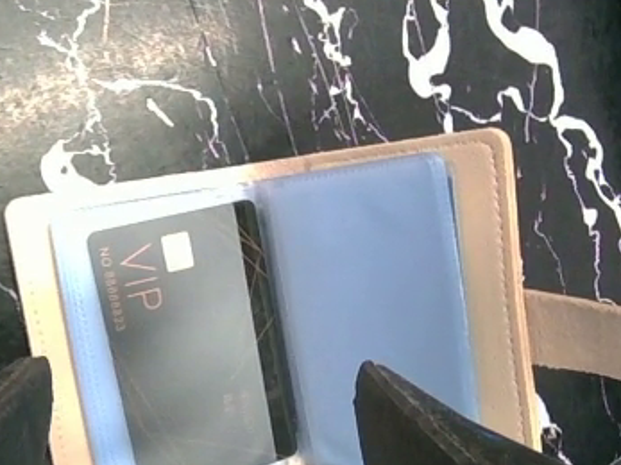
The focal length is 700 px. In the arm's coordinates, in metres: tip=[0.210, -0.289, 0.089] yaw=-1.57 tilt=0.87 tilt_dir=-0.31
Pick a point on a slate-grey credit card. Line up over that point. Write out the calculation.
Slate-grey credit card: at (181, 279)
Spot straight below the gripper: (124, 340)
Gap right in the picture ≈ 0.018 m
Gap up in the picture ≈ 0.018 m
Picture right, in the arm's axes = (cos(yaw), sin(yaw)) = (cos(-1.57), sin(-1.57)) = (0.001, -1.000)
Picture up, in the arm's axes = (-sin(yaw), cos(yaw)) = (1.000, 0.001)
Move = gap right × picture right + gap up × picture up = 0.018 × (0.001, -1.000) + 0.018 × (1.000, 0.001) = (0.018, -0.018) m
Goal = tip + move = (0.210, -0.289) + (0.018, -0.018) = (0.228, -0.307) m
Distance to move = √(0.018² + (-0.018)²) = 0.025 m
Already lined up (within 0.02 m)? 0.025 ≥ 0.02, so no
